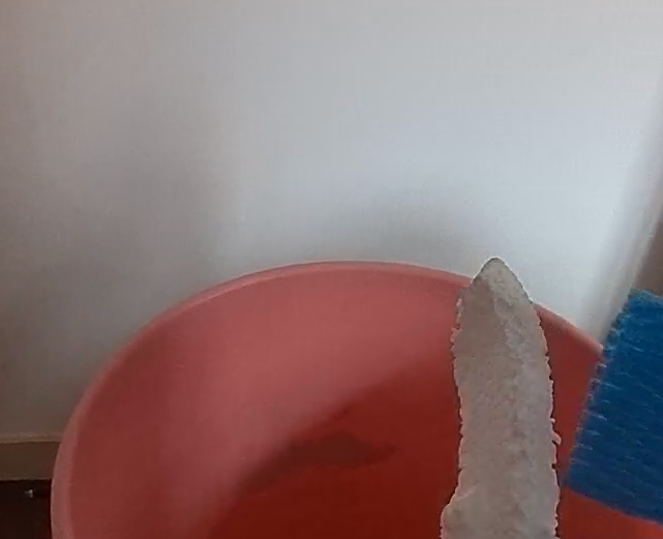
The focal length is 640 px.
I'm wondering how far the surface at (652, 255) is from the surface at (611, 105). I need it in mm. Format: JSON
Answer: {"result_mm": 211}
Please give distance of the surface at (130, 392) from the surface at (543, 80). I need it in mm. Format: JSON
Answer: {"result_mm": 509}
At what distance from the camera does the surface at (652, 255) appear? I need it in mm. Format: JSON
Answer: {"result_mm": 704}
Measured from the camera, is the surface at (464, 270) farther than the surface at (130, 392)? Format: JSON
Answer: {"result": true}
Tell me which of the surface at (543, 80) and the surface at (221, 473) sits nearer to the lens. Format: JSON
Answer: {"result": "surface at (221, 473)"}
Is it the surface at (303, 296) or the surface at (611, 105) that's farther from the camera? Format: JSON
Answer: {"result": "surface at (611, 105)"}
If you measured straight from the surface at (303, 296) to the surface at (464, 270) with a ruler, what would you get? I need it in mm. Format: JSON
Answer: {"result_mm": 448}
